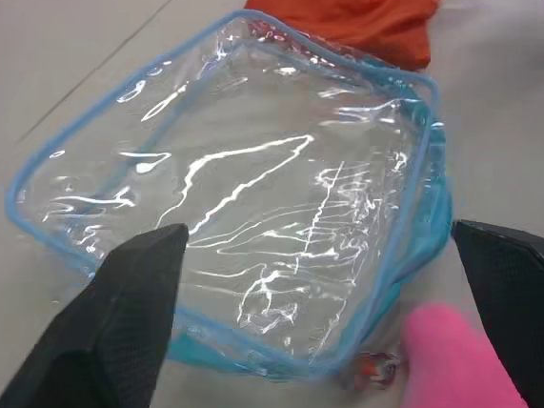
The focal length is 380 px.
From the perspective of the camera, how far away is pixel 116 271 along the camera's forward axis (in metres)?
0.070

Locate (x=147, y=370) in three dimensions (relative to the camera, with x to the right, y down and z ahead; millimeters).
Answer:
(-24, 32, 72)

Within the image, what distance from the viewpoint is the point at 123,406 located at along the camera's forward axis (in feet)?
0.206

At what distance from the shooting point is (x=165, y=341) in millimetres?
81

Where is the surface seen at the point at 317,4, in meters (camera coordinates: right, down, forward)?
(0.049, -0.216, 0.404)

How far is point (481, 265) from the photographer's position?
8.6 cm

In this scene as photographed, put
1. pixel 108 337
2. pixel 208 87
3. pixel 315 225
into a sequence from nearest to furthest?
pixel 108 337, pixel 315 225, pixel 208 87

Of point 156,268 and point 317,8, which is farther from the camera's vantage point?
point 317,8

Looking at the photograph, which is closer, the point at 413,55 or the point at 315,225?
the point at 315,225

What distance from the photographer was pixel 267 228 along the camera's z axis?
23.9 cm

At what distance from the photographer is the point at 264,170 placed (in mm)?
272

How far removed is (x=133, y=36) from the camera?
0.403m

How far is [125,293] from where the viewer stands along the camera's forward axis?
0.064 metres

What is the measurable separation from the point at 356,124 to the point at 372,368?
0.577ft

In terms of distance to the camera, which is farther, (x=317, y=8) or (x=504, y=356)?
(x=317, y=8)

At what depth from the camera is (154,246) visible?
8.0cm

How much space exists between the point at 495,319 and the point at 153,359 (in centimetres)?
7.4

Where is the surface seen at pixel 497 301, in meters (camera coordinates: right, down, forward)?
(0.050, 0.021, 0.080)

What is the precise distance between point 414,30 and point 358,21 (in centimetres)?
5.8

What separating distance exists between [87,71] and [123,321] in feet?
1.220

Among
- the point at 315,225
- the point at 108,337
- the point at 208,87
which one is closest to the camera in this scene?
the point at 108,337

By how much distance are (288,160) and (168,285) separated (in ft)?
0.672

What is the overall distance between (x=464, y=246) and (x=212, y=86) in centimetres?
28.5
